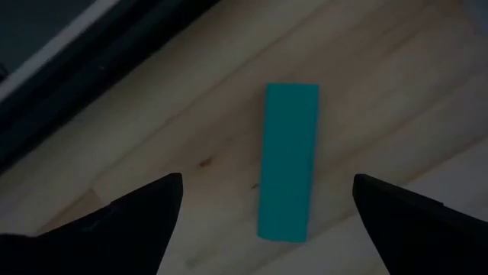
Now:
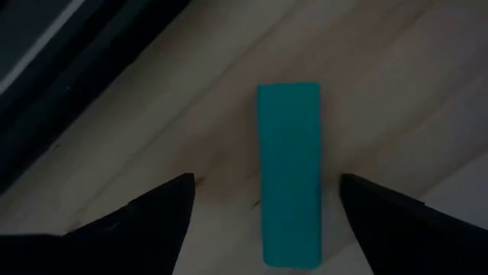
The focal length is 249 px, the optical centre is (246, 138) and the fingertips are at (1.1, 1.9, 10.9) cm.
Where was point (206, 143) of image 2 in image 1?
[216, 129]
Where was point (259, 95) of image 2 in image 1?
[268, 92]
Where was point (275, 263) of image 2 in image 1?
[267, 237]
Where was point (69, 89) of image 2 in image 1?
[103, 68]
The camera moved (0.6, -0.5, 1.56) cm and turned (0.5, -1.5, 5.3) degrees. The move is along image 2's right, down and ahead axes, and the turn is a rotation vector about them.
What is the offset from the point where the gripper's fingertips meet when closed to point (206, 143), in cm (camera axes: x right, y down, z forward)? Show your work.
In image 1: (216, 129)
Lens distortion: small
With the camera's turn undone = (216, 129) rotated by (-0.5, 1.5, -5.3) degrees = (222, 134)
Parallax in x = 222 - 206 = 16 px
Pixels from centre = 222 - 246 = -24 px
Depth = (focal length × move right - pixels from centre × move ahead) / parallax = (249 × 0.6 - (-24) × 1.56) / 16 = (149.4 - (-37.44)) / 16 = 186.84 / 16 = 11.7 cm
Right of the camera = (x - centre x) × depth / focal length = (206 - 246) × 11.7 / 249 = -1.9 cm
Down from the camera = (y - centre y) × depth / focal length = (143 - 138) × 11.7 / 249 = 0.2 cm
From the fingertips = (right, down, depth) - fingertips = (-1.9, 0.2, 11.7) - (1.1, 1.9, 10.9) = (-3.0, -1.7, 0.8) cm
Between the fingers? maybe
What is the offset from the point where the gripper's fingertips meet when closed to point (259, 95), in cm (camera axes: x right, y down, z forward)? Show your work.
In image 1: (268, 92)
Lens distortion: small
With the camera's turn undone = (268, 92) rotated by (-0.5, 1.5, -5.3) degrees = (270, 92)
Parallax in x = 270 - 259 = 11 px
Pixels from centre = 270 - 246 = 24 px
Depth = (focal length × move right - pixels from centre × move ahead) / parallax = (249 × 0.6 - 24 × 1.56) / 11 = (149.4 - 37.44) / 11 = 111.96 / 11 = 10.2 cm
Right of the camera = (x - centre x) × depth / focal length = (259 - 246) × 10.2 / 249 = 0.5 cm
Down from the camera = (y - centre y) × depth / focal length = (95 - 138) × 10.2 / 249 = -1.8 cm
From the fingertips = (right, down, depth) - fingertips = (0.5, -1.8, 10.2) - (1.1, 1.9, 10.9) = (-0.6, -3.7, -0.7) cm
Between the fingers? no
